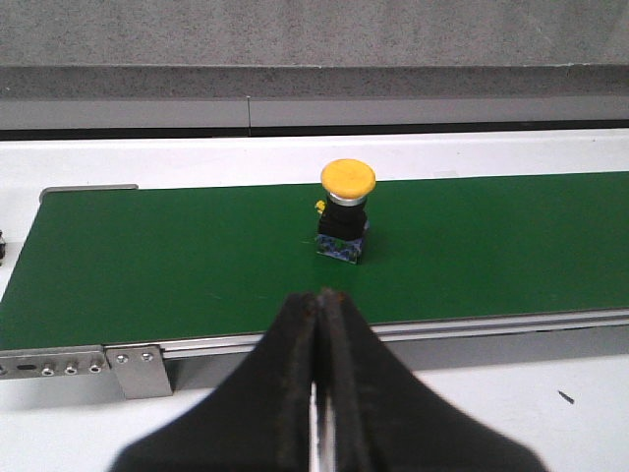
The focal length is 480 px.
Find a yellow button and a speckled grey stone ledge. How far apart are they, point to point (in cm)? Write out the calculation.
Yellow button: at (348, 179), depth: about 32.8 cm
Speckled grey stone ledge: at (37, 83), depth: about 51.2 cm
Difference in the image plane: about 33.5 cm
Depth difference = 51.2 - 32.8 = 18.4 cm
Distance = sqrt(difference in the image plane^2 + depth difference^2) = sqrt(33.5^2 + 18.4^2) = 38.2 cm
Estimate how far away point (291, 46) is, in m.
0.560
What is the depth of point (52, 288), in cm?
33.9
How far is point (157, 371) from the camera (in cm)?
33.1
